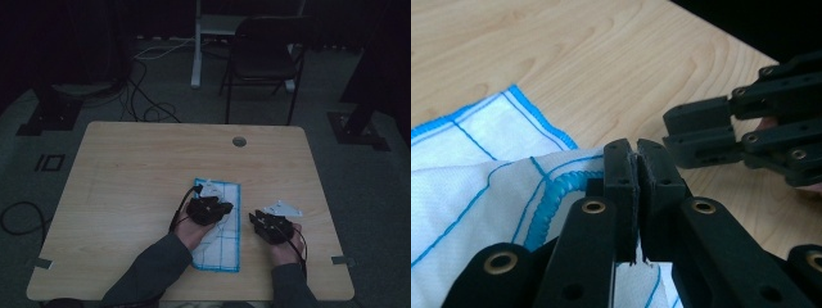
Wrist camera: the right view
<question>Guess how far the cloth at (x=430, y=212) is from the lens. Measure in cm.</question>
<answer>14.6 cm</answer>
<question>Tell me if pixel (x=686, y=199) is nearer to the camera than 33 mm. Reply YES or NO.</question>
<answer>NO</answer>
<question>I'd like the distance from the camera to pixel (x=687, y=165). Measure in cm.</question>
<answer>16.7 cm</answer>
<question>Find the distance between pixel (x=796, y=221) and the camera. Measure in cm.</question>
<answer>20.4 cm</answer>
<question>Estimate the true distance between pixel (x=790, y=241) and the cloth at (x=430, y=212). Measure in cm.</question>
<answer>22.5 cm</answer>
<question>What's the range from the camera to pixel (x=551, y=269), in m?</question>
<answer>0.052 m</answer>
